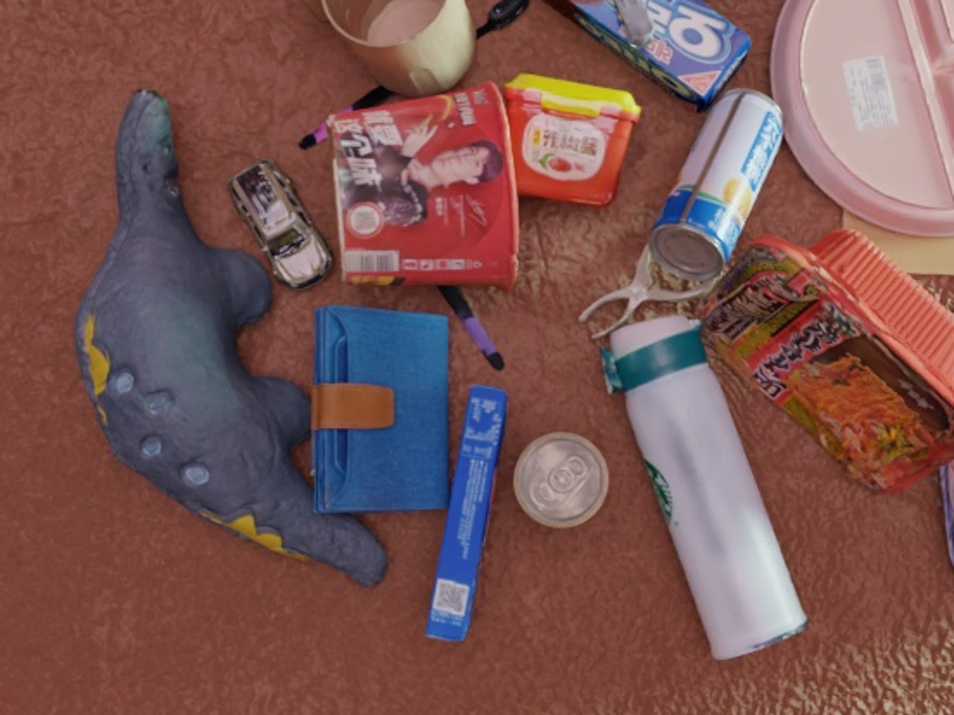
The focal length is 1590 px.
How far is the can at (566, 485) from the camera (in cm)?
101.0
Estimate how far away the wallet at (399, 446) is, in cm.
102.5
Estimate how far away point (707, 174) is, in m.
1.03
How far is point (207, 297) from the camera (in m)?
0.97
